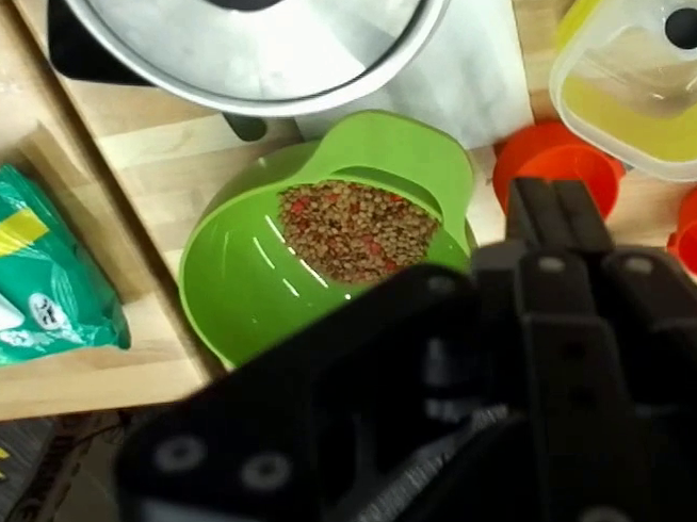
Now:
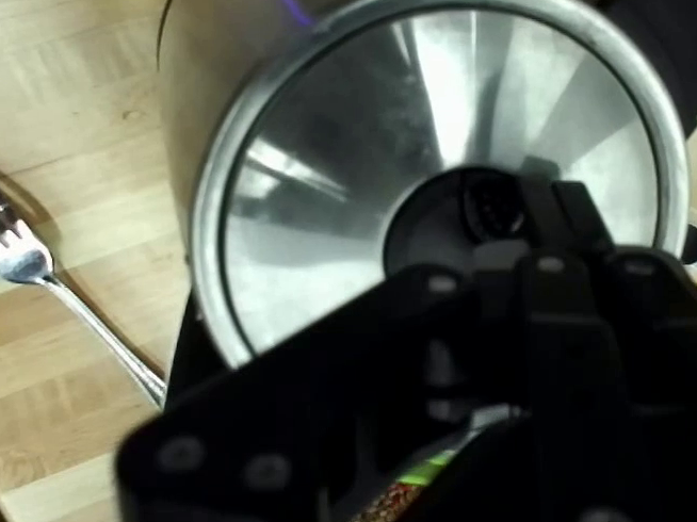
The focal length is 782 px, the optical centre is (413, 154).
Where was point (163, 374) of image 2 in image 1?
hidden
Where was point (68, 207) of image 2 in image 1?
out of view
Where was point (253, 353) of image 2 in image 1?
[101, 20]
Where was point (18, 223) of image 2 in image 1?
out of view
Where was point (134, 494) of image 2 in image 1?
on the gripper
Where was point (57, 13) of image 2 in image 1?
out of view
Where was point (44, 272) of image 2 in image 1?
out of view
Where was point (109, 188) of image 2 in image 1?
out of view
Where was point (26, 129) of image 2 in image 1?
out of view
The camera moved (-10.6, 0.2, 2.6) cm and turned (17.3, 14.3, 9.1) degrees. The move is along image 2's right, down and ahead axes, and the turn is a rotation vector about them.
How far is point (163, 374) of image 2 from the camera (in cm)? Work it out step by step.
Same point in image 1: hidden, so can't triangulate
Depth ≈ 40.4 cm
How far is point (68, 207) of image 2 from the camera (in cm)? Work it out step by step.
Same point in image 1: out of view, so can't triangulate
Depth ≈ 36.9 cm
